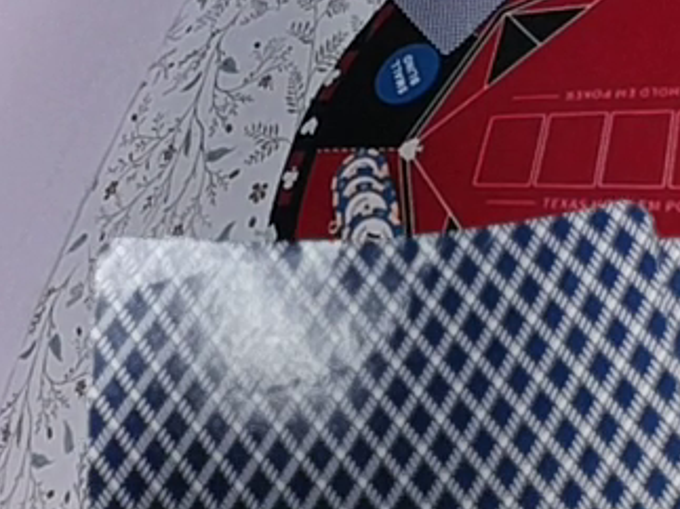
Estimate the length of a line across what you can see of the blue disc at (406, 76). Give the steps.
Real size ~ 4.9 cm
Opposite edges: (383, 100), (435, 48)
Apparent size = sqrt((435 - 383)**2 + (100 - 48)**2) = 74 px
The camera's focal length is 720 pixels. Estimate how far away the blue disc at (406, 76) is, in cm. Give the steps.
Distance from the camera = focal length * real size / apparent size = 720 * 4.9 / 74 = 47.7 cm
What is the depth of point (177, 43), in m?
0.68
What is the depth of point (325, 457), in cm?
6.3
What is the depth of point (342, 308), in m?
0.07
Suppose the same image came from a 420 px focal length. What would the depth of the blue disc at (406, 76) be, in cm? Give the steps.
Distance from the camera = focal length * real size / apparent size = 420 * 4.9 / 74 = 27.8 cm
